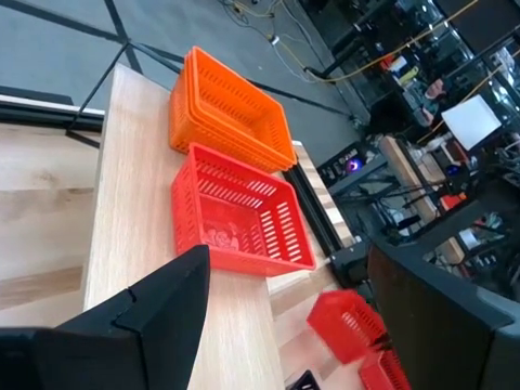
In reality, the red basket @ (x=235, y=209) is 15.5cm wide.
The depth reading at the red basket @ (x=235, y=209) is 41.9cm.
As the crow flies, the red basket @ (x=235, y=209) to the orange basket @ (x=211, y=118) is 11.3cm.
